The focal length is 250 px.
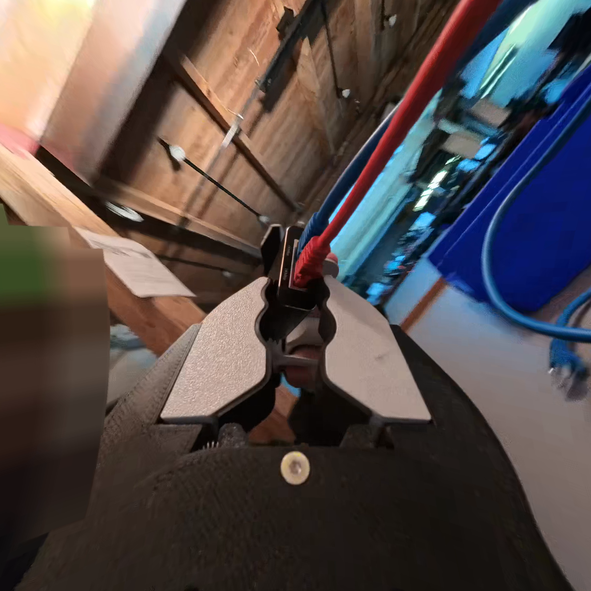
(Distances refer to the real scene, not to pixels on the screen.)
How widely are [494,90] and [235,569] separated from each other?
289.63 inches

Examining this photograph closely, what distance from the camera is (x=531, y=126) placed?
2.627 metres

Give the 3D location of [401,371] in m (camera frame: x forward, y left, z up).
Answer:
(0.075, -0.032, -0.023)

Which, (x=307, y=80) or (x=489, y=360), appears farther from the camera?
(x=307, y=80)

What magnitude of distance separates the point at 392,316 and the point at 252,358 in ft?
3.412

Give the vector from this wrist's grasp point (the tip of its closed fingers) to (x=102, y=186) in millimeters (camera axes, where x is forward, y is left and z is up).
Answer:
(1980, 1658, 927)

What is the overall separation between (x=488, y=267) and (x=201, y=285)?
4.903 m

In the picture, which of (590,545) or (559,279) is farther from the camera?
(559,279)

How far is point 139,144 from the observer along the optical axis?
2402mm

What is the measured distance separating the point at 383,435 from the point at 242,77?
147.33 inches

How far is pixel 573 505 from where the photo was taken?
121 mm

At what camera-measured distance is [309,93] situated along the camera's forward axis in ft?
11.860

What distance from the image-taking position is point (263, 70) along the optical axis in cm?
293.2

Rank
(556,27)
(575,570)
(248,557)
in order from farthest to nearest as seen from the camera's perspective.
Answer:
(556,27), (575,570), (248,557)

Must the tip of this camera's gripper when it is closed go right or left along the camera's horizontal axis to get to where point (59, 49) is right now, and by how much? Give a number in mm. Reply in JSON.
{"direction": "left", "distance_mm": 1233}

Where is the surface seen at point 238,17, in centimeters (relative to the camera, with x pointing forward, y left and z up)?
(239.0, 54.7, 268.4)

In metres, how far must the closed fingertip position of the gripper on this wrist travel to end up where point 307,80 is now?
4.332

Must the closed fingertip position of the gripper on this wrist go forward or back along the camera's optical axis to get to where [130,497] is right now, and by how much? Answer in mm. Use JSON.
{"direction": "back", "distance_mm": 99}

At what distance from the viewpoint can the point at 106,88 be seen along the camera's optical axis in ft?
4.255

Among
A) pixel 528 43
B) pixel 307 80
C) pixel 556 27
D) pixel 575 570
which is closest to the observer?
pixel 575 570

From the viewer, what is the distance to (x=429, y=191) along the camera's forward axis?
4.947 meters

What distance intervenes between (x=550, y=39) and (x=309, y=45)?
13.534 ft

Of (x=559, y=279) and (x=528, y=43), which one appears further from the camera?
(x=528, y=43)

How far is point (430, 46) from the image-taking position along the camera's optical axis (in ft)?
16.133

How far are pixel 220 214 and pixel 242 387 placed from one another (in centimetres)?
420.0

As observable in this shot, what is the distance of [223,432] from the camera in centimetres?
5.9

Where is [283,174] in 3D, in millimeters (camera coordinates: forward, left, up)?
(4535, 222, 2221)
